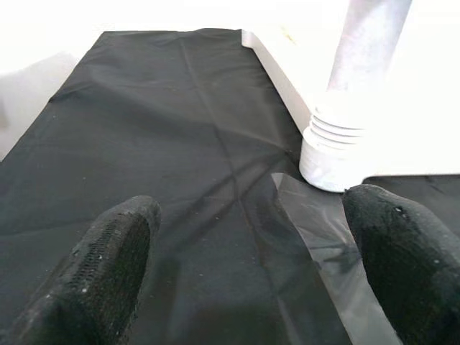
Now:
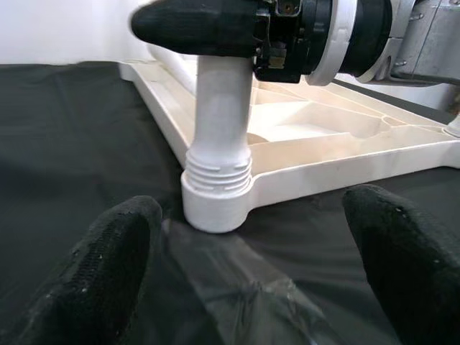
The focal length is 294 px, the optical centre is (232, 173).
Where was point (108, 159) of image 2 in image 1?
[224, 118]
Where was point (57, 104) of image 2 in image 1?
[182, 66]
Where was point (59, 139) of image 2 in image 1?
[183, 97]
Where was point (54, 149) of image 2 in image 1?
[180, 105]
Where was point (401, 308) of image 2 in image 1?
on the gripper
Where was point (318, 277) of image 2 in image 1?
hidden
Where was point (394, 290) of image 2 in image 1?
on the gripper
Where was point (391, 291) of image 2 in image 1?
on the gripper
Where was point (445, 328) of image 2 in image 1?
on the gripper
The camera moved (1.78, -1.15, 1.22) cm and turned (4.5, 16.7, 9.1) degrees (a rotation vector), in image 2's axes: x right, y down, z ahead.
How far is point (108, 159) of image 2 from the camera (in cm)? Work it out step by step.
Same point in image 1: (224, 118)
Lens distortion: small
With the camera's turn undone = (224, 118) rotated by (-4.5, -16.7, -9.1) degrees = (129, 148)
Disparity in x = 129 - 108 = 21 px
Pixels from centre = 129 - 232 = -103 px
Depth = (focal length * move right - pixels from centre * move ahead) / disparity = (294 * 1.78 - (-103) * 1.22) / 21 = (523.32 - (-125.66)) / 21 = 648.98 / 21 = 30.9 cm
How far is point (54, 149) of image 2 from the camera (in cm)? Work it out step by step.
Same point in image 1: (180, 105)
Lens distortion: small
With the camera's turn undone = (180, 105) rotated by (-4.5, -16.7, -9.1) degrees = (76, 140)
Disparity in x = 76 - 54 = 22 px
Pixels from centre = 76 - 232 = -156 px
Depth = (focal length * move right - pixels from centre * move ahead) / disparity = (294 * 1.78 - (-156) * 1.22) / 22 = (523.32 - (-190.32)) / 22 = 713.64 / 22 = 32.4 cm
